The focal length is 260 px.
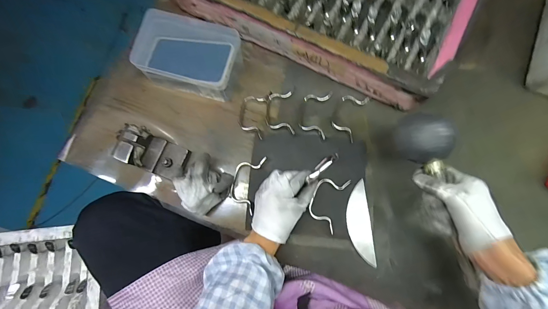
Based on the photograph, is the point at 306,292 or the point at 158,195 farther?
the point at 158,195

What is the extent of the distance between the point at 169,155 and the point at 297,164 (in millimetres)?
230

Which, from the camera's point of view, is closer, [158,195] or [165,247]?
[165,247]

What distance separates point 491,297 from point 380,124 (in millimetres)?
297

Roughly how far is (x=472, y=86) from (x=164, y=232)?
629mm

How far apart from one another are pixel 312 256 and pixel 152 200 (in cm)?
29.5

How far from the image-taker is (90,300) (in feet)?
1.58

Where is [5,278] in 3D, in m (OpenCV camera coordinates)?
(-0.540, 0.248, 0.525)

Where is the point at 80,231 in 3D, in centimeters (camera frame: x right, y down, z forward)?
(-30.5, 12.2, 41.3)

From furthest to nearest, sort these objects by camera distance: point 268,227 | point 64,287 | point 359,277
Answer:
point 64,287 → point 359,277 → point 268,227

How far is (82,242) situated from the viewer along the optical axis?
0.41 m

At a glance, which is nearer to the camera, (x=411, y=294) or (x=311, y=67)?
(x=411, y=294)

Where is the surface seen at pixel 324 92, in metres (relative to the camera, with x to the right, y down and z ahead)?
(0.097, -0.121, 0.509)

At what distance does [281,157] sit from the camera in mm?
475

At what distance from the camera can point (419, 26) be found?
51.6 centimetres

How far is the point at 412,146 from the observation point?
0.35 m

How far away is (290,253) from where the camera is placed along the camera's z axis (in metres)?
0.45

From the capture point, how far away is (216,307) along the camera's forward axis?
354 millimetres

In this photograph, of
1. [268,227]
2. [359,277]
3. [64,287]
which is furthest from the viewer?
[64,287]

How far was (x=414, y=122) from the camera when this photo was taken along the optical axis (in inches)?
13.63

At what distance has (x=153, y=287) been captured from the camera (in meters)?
0.39

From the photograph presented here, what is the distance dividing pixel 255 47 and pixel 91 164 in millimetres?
391

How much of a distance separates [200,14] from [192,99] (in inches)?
7.29
